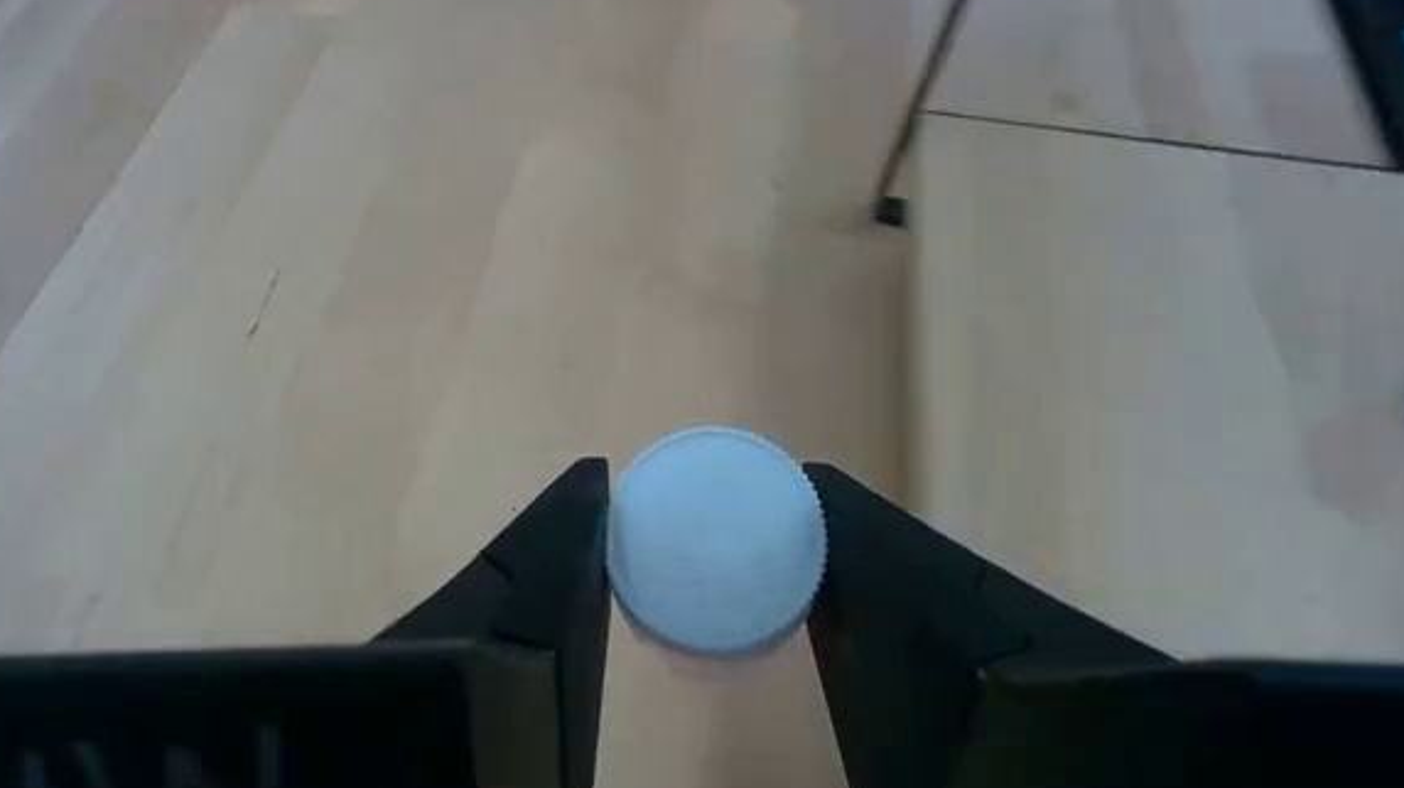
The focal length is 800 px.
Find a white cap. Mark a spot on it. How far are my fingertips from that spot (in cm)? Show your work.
Where the fingertips would meet: pixel (714, 510), depth ≈ 11.0 cm
White cap: pixel (717, 514), depth ≈ 9.4 cm
Ahead = object depth - fingertip depth = 9.4 - 11.0 = -1.6 cm
Right of the fingertips ≈ -0.1 cm
Down from the fingertips ≈ -0.2 cm
Total distance = √(ahead² + right² + down²) = √((-1.6)² + (-0.1)² + (-0.2)²) = 1.6 cm
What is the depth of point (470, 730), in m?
0.046
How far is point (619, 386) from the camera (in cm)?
25.0
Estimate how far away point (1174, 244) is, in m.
0.226
